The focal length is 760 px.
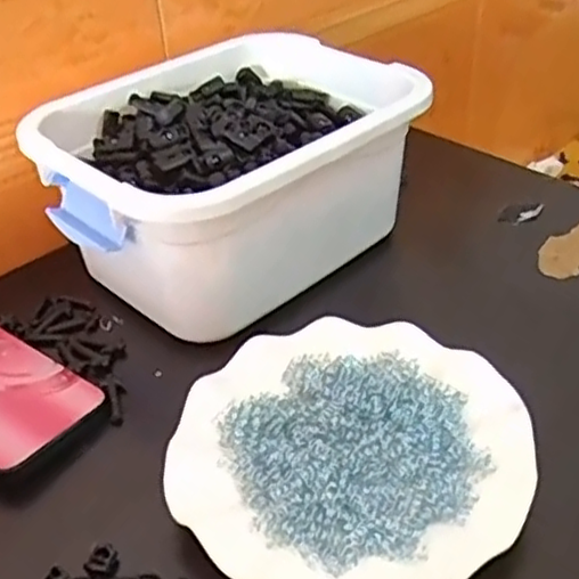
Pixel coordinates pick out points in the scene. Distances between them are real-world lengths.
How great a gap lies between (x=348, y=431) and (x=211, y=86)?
30.5 cm

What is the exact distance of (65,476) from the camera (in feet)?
1.427

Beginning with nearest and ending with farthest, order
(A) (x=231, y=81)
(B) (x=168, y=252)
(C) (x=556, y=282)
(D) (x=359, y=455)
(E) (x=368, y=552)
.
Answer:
(E) (x=368, y=552) → (D) (x=359, y=455) → (B) (x=168, y=252) → (C) (x=556, y=282) → (A) (x=231, y=81)

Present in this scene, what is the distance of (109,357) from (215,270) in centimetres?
8.7

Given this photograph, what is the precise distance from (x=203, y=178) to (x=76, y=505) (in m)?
0.208

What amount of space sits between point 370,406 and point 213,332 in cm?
13.0

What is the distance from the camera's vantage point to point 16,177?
542mm

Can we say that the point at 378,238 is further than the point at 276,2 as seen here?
No

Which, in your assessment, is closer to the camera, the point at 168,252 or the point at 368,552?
the point at 368,552

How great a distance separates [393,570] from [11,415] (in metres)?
0.227

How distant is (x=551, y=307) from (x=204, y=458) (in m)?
0.269

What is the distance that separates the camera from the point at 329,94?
59.8 centimetres

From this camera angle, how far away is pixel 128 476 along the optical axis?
1.456ft

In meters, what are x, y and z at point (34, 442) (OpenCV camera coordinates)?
(-0.137, 0.083, 0.421)

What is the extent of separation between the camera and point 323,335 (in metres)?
0.468

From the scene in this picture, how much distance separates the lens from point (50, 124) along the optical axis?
50.4 cm

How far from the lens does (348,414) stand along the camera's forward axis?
16.51 inches

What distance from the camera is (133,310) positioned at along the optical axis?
52.7 centimetres

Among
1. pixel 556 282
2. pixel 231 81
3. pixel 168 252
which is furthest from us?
pixel 231 81

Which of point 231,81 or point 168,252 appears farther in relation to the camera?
point 231,81

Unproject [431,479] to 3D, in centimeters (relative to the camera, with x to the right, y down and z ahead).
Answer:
(7.2, 9.6, 38.9)

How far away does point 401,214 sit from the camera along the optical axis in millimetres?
584

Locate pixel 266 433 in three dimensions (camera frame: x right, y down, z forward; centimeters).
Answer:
(-1.2, 7.7, 41.5)
